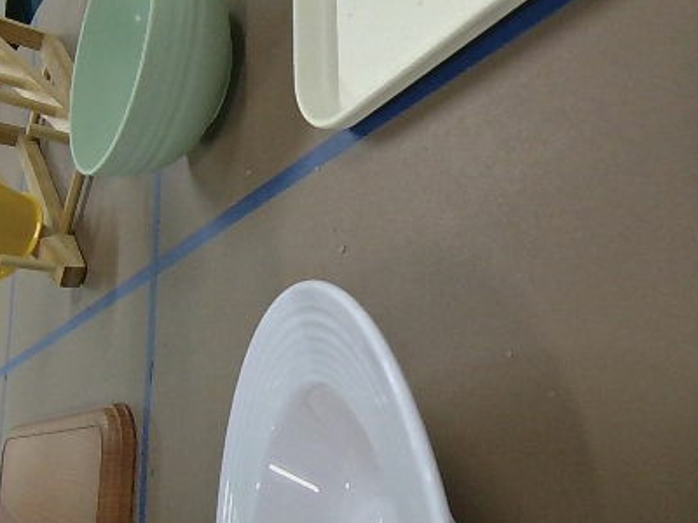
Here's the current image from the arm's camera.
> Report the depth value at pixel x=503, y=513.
Around 22.2 centimetres.
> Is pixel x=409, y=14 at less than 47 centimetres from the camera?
yes
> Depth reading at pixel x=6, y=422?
The depth is 78.4 centimetres.
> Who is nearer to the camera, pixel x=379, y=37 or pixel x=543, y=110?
Pixel x=543, y=110 is closer.
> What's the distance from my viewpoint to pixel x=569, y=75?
23.1 centimetres from the camera.
